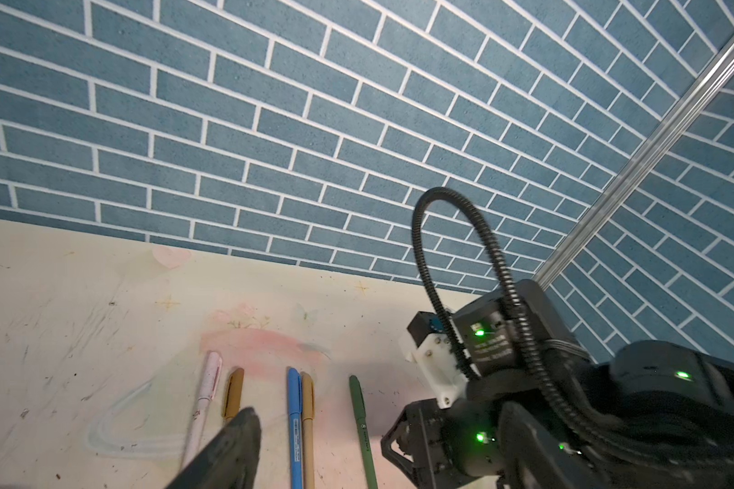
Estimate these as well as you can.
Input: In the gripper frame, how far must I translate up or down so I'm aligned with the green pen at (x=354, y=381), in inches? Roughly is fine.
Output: 11 inches down
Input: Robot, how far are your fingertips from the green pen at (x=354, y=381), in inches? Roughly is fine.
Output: 15 inches
